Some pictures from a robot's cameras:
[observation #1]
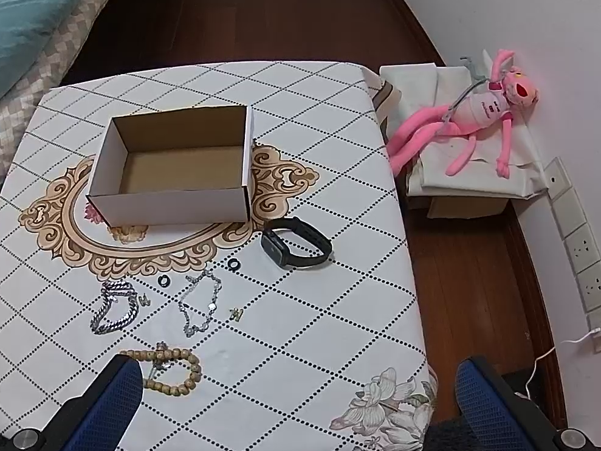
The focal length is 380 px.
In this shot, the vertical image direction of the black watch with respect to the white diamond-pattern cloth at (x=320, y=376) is up.
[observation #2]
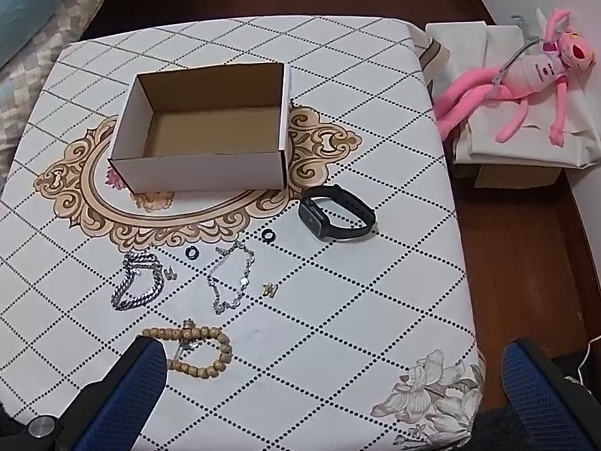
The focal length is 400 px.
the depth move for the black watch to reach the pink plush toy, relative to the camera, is farther
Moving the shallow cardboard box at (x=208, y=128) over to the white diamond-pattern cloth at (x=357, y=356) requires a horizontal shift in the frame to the right.
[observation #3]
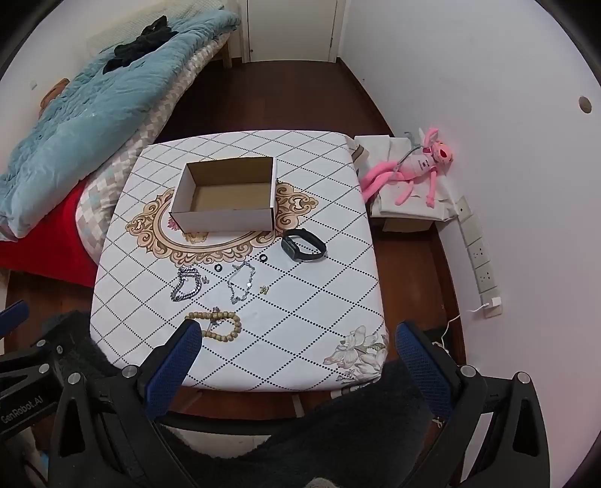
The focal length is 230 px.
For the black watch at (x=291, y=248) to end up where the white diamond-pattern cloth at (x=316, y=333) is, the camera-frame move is 39 mm to the right, 131 mm down and 21 mm back.
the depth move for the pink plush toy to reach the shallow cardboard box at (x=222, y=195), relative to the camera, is closer
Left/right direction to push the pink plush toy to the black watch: left.
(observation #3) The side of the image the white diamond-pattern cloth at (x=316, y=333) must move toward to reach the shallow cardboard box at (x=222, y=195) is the left.
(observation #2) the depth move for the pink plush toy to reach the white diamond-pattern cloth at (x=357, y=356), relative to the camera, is closer
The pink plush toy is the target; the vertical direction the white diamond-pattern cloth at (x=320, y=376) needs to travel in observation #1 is up.
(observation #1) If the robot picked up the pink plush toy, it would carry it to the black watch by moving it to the left in the frame.
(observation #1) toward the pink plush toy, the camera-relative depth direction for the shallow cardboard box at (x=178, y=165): farther
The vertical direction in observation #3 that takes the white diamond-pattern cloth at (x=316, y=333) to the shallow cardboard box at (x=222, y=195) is up.
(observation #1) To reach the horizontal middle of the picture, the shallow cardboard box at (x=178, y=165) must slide right.
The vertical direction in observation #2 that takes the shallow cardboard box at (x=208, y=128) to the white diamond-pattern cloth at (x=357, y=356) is down.
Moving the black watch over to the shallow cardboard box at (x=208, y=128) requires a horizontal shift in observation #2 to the left.
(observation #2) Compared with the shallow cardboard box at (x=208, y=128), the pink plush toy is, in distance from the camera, farther.
